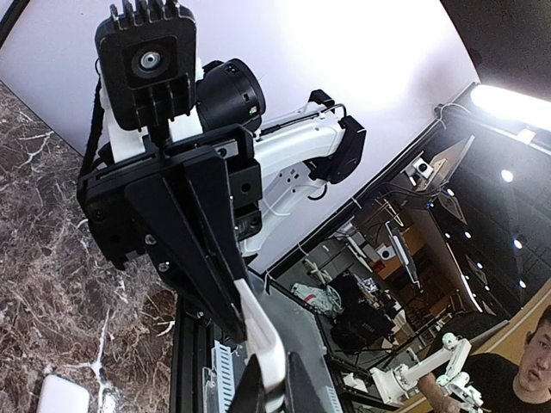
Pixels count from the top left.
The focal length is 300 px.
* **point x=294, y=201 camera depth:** 46.0 cm
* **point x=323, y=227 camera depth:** 81.2 cm
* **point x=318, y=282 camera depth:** 383.7 cm
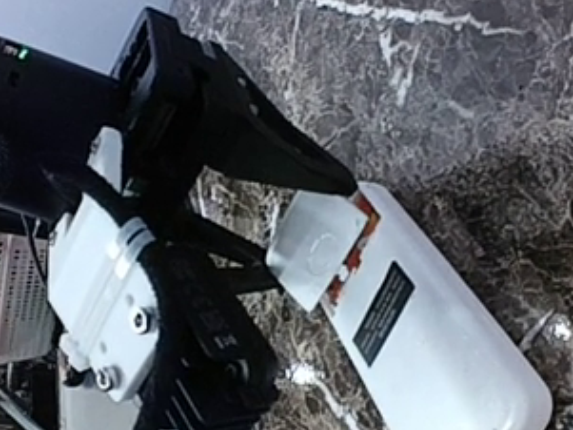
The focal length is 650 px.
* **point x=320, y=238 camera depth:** 26.0 cm
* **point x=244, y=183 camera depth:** 41.4 cm
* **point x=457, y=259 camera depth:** 22.7 cm
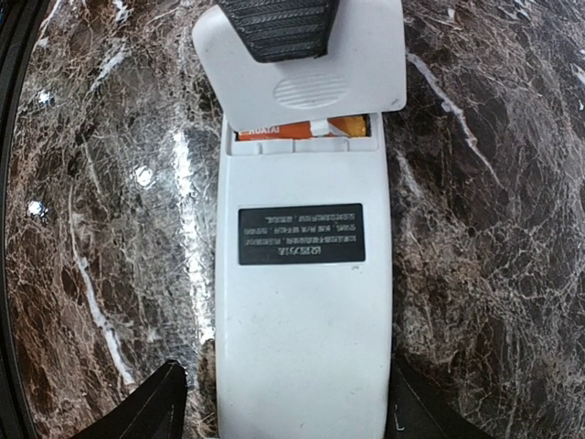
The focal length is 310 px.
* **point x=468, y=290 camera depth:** 9.7 cm
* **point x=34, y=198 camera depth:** 12.8 cm
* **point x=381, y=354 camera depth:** 8.2 cm
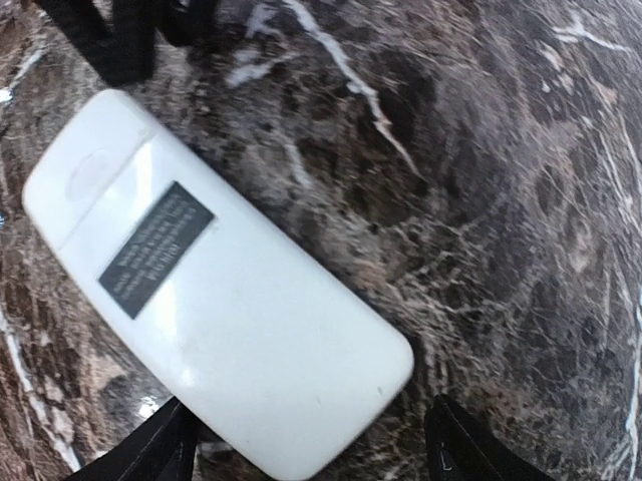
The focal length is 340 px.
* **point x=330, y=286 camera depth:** 8.5 cm
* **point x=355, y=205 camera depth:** 10.5 cm
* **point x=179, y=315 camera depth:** 8.3 cm
